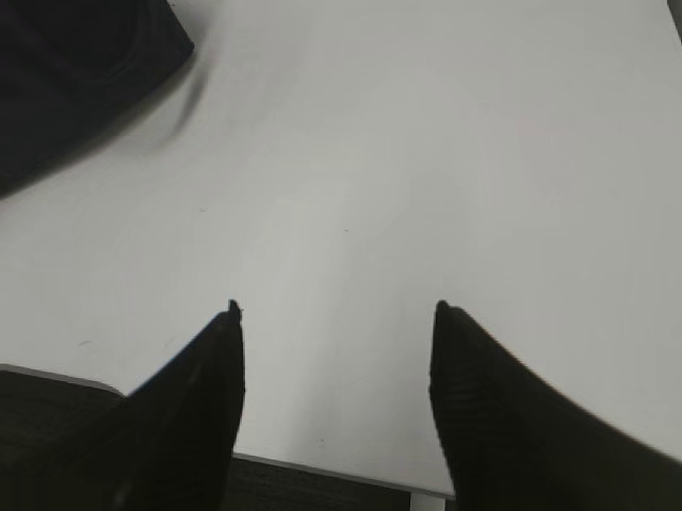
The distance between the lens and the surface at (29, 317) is 35.0 centimeters.
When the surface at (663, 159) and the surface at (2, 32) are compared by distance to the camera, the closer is the surface at (2, 32).
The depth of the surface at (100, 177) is 41.6 centimeters.
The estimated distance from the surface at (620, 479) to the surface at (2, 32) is 37.6 centimeters.
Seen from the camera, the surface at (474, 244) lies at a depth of 40.1 centimeters.
